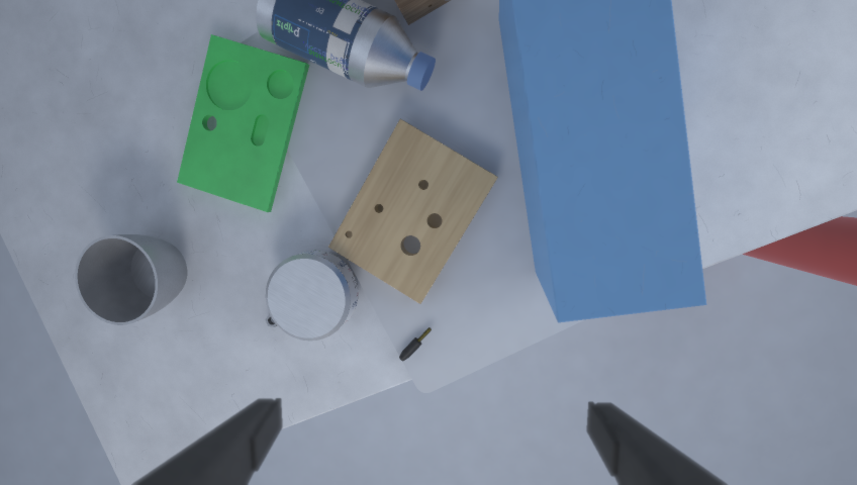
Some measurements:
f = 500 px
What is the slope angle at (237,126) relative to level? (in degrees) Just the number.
0
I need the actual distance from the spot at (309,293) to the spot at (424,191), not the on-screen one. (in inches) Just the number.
5.7
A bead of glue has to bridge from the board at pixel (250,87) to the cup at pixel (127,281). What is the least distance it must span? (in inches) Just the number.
2.4
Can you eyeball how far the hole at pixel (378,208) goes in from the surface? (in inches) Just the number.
0.5
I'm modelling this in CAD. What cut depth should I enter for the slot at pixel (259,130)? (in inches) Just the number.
0.2
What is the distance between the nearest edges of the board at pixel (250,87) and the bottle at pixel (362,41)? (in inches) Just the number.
0.4
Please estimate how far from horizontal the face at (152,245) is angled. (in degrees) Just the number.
85
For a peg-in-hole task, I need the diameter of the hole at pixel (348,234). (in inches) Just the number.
0.3
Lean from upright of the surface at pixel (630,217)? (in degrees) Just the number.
90
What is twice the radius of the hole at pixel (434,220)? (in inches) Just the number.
0.6
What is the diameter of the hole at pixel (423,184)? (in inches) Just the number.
0.4
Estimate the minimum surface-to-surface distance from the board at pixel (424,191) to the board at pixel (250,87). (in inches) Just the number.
2.9
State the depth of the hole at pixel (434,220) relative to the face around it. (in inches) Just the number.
0.5
